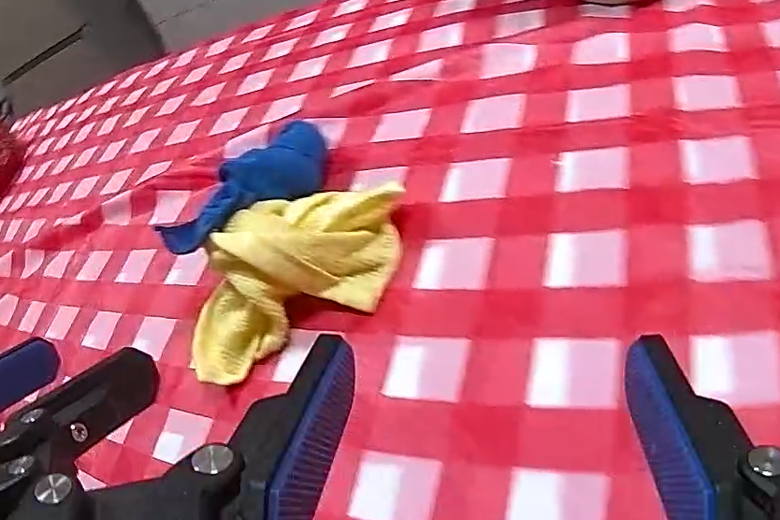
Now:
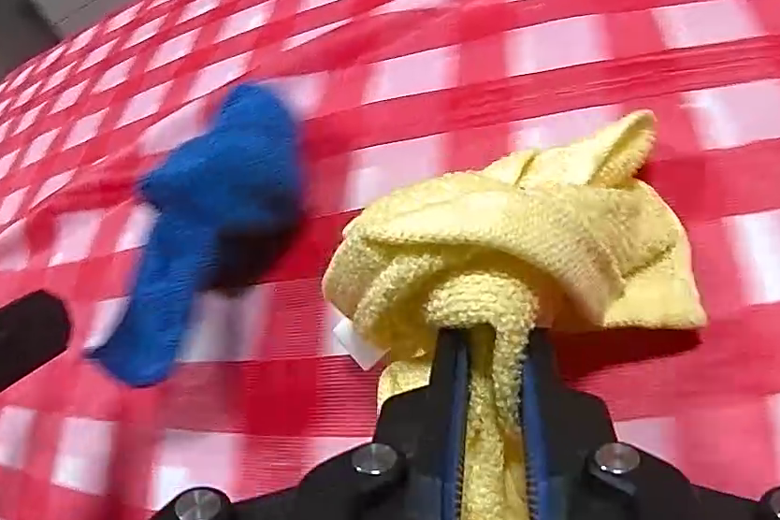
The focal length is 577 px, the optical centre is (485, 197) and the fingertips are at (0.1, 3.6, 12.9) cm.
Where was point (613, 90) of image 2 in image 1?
[515, 148]
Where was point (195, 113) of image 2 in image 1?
[264, 133]
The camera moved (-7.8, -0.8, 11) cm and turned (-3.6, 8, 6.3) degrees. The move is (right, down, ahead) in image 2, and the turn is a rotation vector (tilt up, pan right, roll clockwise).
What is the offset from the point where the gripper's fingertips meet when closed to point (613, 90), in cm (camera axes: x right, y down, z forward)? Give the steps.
Match in image 1: (515, 148)
Lens distortion: small
With the camera's turn undone = (515, 148) rotated by (3.6, -8, -6.3) degrees = (427, 112)
Shift in x = 427 - 613 = -186 px
Pixels from centre = 427 - 485 = -58 px
Depth = (focal length · move right - pixels from centre · move ahead) / shift = (577 · (-7.8) - (-58) · 11) / (-186) = (-4500.6 - (-638)) / (-186) = -3862.6 / (-186) = 20.8 cm
Right of the camera ≈ 4.7 cm
Down from the camera ≈ -4.0 cm
Offset = (right, down, depth) - fingertips = (4.7, -4.0, 20.8) - (0.1, 3.6, 12.9) = (4.6, -7.6, 7.9) cm
Would closing now pinch that exact spot? no
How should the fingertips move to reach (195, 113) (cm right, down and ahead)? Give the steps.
Match in image 1: (264, 133)
Lens distortion: too large to triangulate
Depth by eye ≈ 25.7 cm
Right of the camera ≈ -14.4 cm
Down from the camera ≈ -4.1 cm
Offset = (right, down, depth) - fingertips = (-14.4, -4.1, 25.7) - (0.1, 3.6, 12.9) = (-14.5, -7.7, 12.8) cm
Would closing now pinch that exact spot? no
